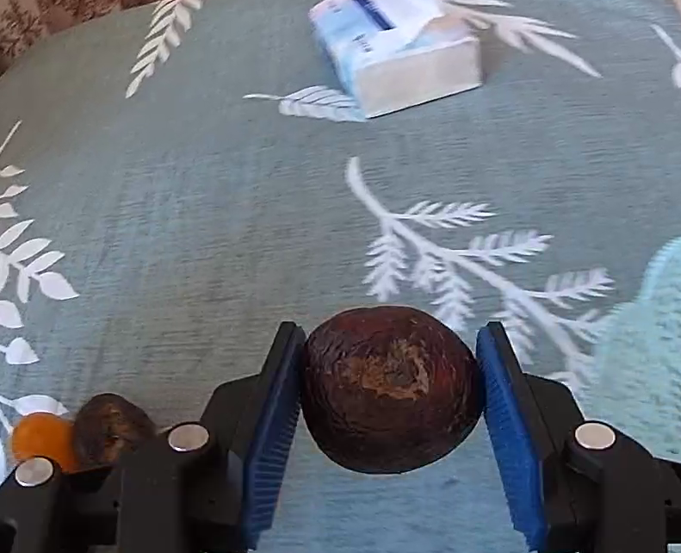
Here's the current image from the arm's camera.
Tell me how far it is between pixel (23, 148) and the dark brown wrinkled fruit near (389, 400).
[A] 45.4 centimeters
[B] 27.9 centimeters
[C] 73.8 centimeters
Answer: [A] 45.4 centimeters
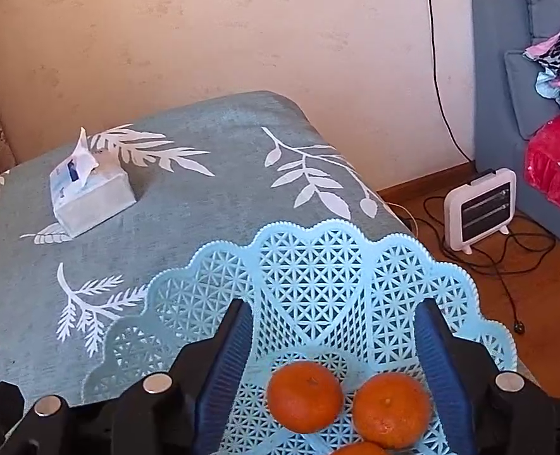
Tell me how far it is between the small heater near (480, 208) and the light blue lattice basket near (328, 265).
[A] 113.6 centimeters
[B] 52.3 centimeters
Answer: [A] 113.6 centimeters
